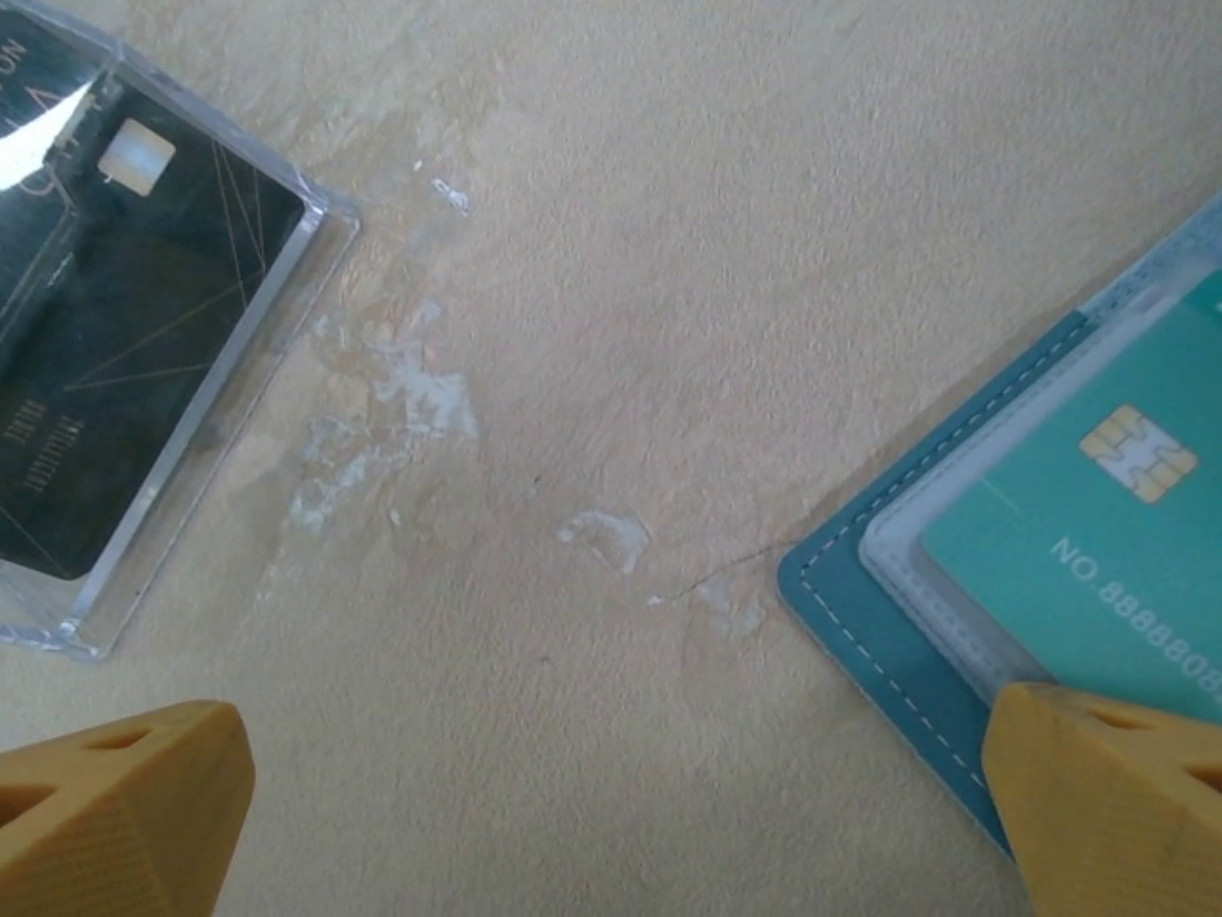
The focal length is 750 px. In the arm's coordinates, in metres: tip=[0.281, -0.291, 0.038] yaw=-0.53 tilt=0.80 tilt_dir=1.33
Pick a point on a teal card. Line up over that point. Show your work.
Teal card: pixel (1083, 543)
Where the gripper would land: (648, 718)
Error right in the picture ≈ 0.060 m
Error up in the picture ≈ 0.022 m
Picture right, in the arm's axes = (cos(yaw), sin(yaw)) = (cos(-0.53), sin(-0.53)) = (0.863, -0.506)
Picture up, in the arm's axes = (-sin(yaw), cos(yaw)) = (0.506, 0.863)
Move = error right · picture right + error up · picture up = 0.060 · (0.863, -0.506) + 0.022 · (0.506, 0.863) = (0.063, -0.011) m
New position = tip + move = (0.281, -0.291) + (0.063, -0.011) = (0.344, -0.302) m
Length of the move = √(0.063² + (-0.011)²) = 0.064 m
Already lined up (within 0.02 m)? 0.064 ≥ 0.02, so no
